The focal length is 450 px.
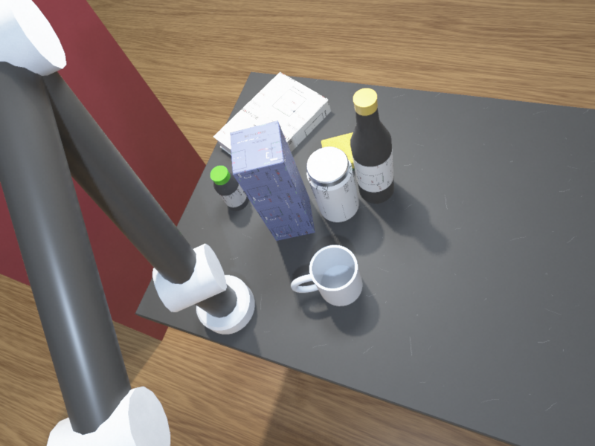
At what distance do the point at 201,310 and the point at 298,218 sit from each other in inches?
8.33

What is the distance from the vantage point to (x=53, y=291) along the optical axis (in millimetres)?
356

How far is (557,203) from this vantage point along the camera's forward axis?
2.266 feet

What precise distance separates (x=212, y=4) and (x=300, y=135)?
5.592 feet

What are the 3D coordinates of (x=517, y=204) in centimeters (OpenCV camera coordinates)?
(34.6, -3.0, 70.4)

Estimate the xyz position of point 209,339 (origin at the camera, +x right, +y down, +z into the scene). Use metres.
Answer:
(-0.142, 0.187, 0.720)

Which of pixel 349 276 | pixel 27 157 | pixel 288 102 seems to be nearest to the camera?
pixel 27 157

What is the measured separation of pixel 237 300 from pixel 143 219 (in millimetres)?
251

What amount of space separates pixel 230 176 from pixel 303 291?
0.228 metres

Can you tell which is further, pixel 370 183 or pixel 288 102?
pixel 288 102

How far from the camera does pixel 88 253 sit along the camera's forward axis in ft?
1.247

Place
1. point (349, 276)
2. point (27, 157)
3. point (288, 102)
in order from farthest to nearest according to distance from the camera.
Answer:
1. point (288, 102)
2. point (349, 276)
3. point (27, 157)

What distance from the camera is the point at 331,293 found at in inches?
25.23

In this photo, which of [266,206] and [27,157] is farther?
[266,206]

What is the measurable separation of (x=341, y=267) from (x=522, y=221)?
287mm

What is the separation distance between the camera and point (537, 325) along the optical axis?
62.2 centimetres

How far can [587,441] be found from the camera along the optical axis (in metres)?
0.553

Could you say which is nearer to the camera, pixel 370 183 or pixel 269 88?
pixel 370 183

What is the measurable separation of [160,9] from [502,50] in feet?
5.408

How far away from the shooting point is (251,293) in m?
0.726

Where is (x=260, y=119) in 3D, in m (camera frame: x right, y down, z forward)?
(-0.070, -0.198, 0.851)

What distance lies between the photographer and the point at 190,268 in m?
0.565

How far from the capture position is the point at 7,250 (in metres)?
0.903
